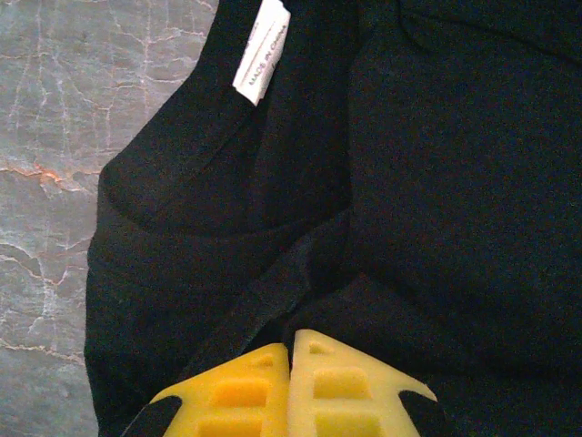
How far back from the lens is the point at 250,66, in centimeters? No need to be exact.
Depth: 12cm.
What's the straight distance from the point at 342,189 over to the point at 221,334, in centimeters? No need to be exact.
About 6cm apart.
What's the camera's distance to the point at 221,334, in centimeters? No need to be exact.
Close to 12cm.
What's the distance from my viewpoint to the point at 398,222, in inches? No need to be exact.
Its depth is about 5in.
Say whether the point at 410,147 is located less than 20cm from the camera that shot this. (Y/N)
Y
